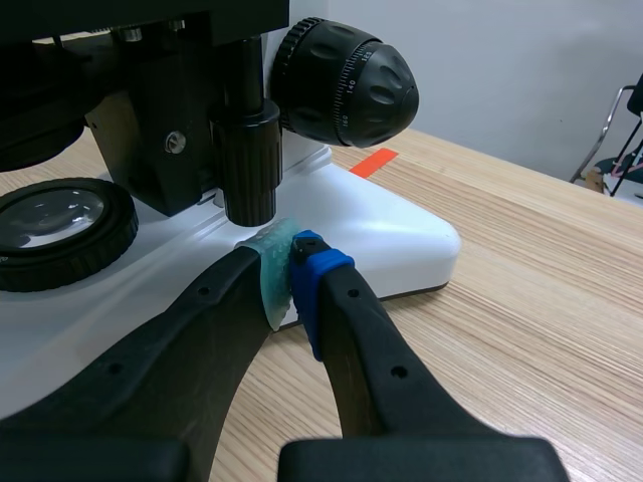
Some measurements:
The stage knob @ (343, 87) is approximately 6.7 cm in width.
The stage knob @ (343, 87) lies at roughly 16.5 cm from the camera.
